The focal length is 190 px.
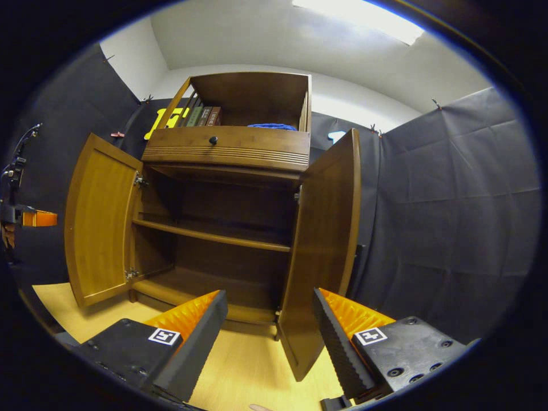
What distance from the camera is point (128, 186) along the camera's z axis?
43.4 centimetres

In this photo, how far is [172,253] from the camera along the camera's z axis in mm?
778

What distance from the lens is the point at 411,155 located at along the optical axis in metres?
0.870

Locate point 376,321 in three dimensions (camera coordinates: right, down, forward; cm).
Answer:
(6.0, 7.5, 7.3)

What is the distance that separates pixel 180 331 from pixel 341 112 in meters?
1.987

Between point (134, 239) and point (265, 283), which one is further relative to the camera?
point (265, 283)

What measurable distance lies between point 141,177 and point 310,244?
0.569 meters

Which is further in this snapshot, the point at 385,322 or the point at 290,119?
the point at 290,119

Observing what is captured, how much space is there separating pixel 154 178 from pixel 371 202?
1.246 m

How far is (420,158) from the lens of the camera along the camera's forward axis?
2.608 ft

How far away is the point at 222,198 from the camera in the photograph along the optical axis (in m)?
0.840

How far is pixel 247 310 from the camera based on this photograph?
54.1 centimetres

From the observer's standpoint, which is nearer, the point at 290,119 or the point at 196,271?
the point at 196,271

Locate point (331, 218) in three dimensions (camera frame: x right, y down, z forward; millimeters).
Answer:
(87, 23, 267)

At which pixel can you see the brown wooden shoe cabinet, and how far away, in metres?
(228, 149), 0.505 metres

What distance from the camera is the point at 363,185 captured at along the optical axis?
1135mm

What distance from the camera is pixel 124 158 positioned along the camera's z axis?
389 millimetres

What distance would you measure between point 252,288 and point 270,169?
622mm
